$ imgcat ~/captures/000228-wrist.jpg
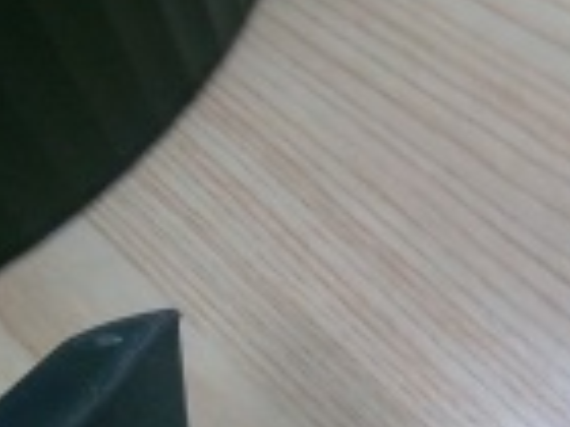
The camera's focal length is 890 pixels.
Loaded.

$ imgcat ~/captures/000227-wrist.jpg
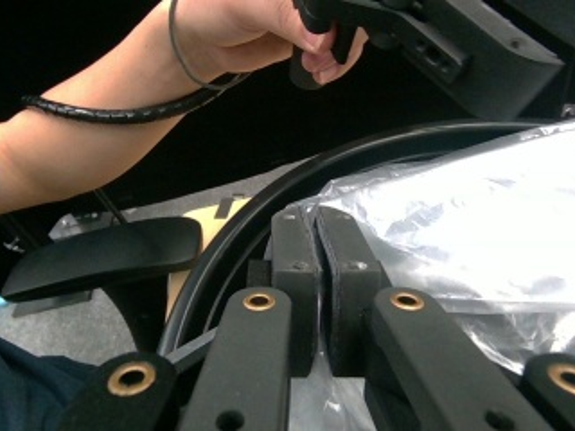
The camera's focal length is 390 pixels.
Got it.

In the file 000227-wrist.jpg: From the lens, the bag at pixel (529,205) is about 128 mm away.
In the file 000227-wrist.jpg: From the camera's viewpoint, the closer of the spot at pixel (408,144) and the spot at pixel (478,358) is the spot at pixel (478,358).
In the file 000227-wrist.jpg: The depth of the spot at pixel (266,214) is 192 mm.
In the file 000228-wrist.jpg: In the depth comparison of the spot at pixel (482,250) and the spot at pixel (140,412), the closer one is the spot at pixel (140,412).
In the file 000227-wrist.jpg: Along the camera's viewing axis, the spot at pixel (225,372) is 55 mm out.
